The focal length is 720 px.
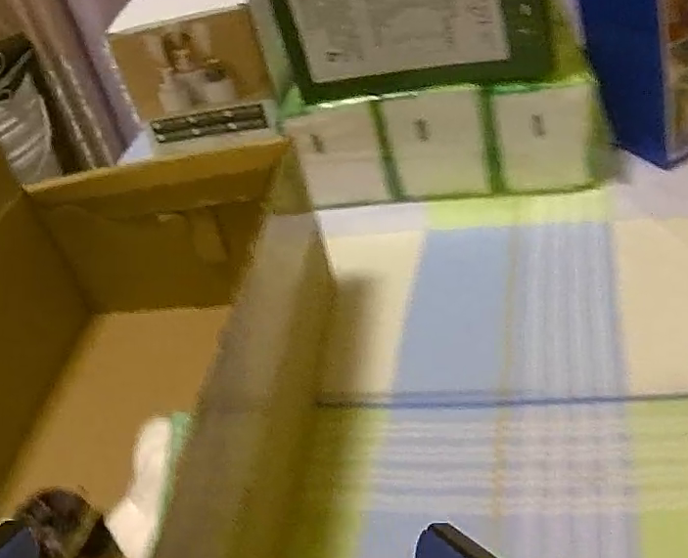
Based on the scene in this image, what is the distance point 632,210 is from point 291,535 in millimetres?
357

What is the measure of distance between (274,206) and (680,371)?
26.1 cm

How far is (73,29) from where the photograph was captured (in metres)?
1.610

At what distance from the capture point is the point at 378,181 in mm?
607

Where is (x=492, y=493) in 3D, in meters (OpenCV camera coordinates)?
(0.082, 0.113, 0.377)

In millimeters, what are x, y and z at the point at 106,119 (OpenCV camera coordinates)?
(-580, -409, 1742)

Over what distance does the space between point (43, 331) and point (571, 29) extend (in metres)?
0.512

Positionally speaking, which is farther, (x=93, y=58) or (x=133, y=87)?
(x=93, y=58)

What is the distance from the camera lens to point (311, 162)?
0.604 metres

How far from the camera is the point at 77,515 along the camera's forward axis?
0.373 metres

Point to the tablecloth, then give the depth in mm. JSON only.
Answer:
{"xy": [523, 309], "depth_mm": 486}

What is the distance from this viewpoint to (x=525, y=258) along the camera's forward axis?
20.67 inches

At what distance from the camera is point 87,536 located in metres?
0.377

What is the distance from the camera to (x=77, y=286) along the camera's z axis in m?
0.562

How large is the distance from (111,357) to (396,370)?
0.219 m

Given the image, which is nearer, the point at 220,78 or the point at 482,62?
the point at 482,62

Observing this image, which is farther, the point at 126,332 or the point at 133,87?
the point at 133,87

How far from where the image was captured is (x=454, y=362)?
46.1cm
